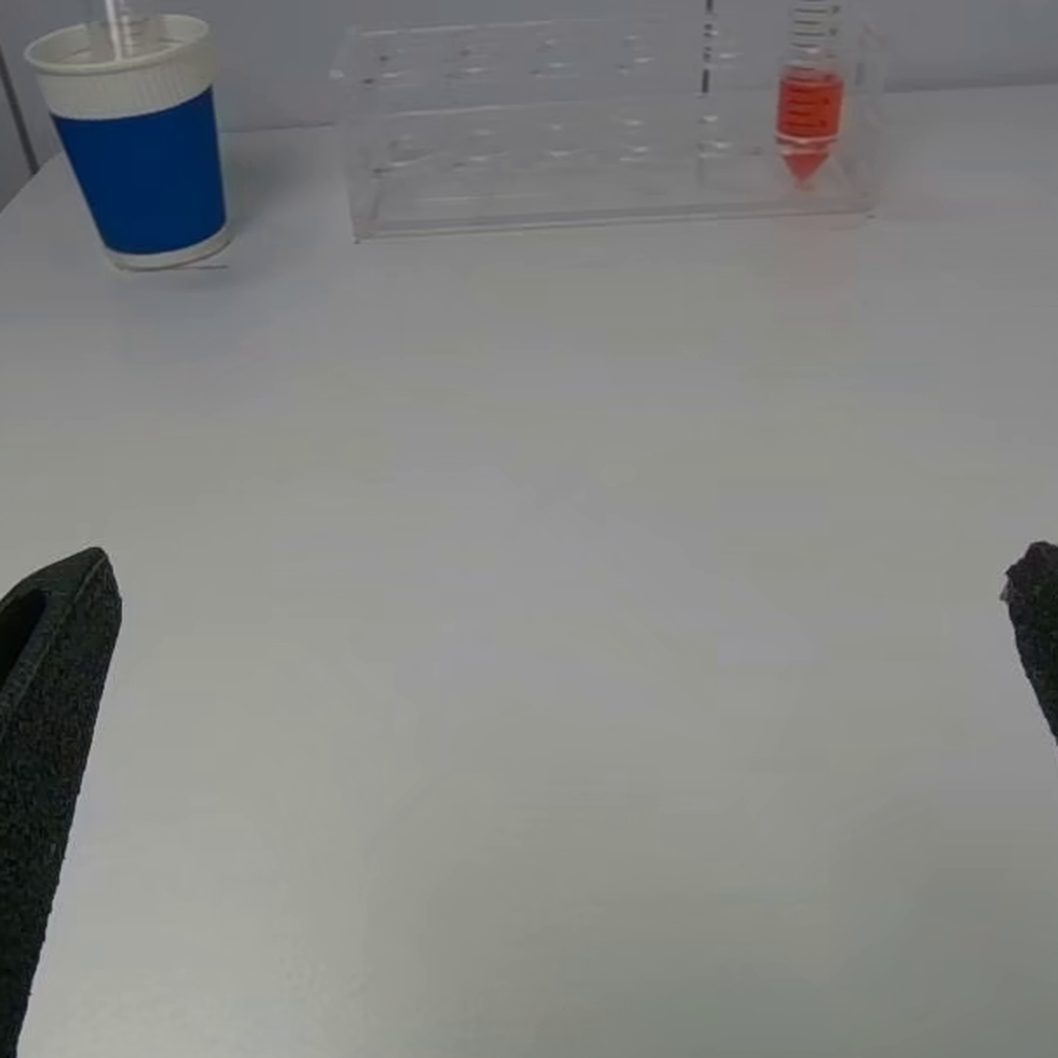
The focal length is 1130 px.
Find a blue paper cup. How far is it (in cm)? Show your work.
Location: (126, 94)
Endpoints: (66, 153), (217, 134)
Span in the image = √((217 − 66)² + (153 − 134)²) = 152 px
True span ≈ 6.5 cm
Distance = focal length × true span ÷ span in the image = 1130 × 6.5 ÷ 152 = 48.3 cm
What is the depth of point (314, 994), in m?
0.23
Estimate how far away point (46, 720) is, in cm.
9.9
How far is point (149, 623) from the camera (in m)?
0.33
